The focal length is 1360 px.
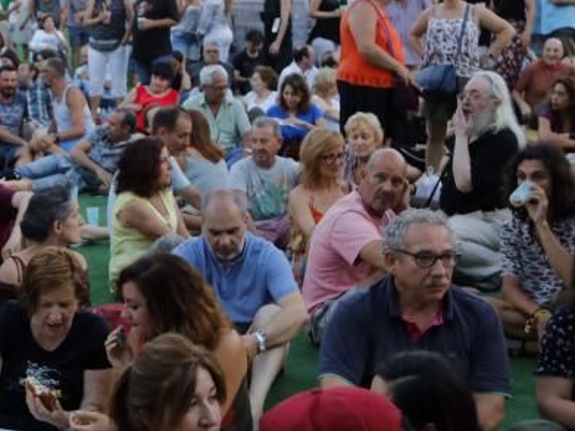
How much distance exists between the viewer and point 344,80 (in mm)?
9641

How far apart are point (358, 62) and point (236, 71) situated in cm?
677

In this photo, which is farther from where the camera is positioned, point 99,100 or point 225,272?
point 99,100

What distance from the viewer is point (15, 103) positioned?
11.6 meters

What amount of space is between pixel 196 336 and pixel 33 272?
2.64ft

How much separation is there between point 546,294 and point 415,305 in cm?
225

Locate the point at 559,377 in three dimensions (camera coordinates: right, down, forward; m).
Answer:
(0.97, 0.58, 4.96)

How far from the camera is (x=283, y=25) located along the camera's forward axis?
1555 centimetres

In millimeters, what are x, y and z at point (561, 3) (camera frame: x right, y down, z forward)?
(2775, -2157, 14182)

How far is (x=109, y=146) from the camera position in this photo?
1067 centimetres

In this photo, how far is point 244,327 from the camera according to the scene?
5.96 metres

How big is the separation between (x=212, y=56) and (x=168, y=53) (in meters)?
0.91

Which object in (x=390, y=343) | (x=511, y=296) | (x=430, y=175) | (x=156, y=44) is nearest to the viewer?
(x=390, y=343)

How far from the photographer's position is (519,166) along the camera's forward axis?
21.6 ft

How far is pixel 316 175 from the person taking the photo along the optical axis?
748 cm

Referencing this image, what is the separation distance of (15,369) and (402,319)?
144 centimetres

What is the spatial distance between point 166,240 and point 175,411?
286 centimetres

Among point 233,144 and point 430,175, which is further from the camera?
point 233,144

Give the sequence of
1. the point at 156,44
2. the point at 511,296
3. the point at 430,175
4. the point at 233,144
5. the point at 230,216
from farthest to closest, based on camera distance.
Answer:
the point at 156,44, the point at 233,144, the point at 430,175, the point at 511,296, the point at 230,216

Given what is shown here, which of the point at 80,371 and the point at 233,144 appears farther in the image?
the point at 233,144

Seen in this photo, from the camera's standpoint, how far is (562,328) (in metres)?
4.96

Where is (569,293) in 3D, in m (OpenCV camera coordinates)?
(1.01, 0.28, 4.98)

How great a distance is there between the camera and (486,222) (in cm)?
756
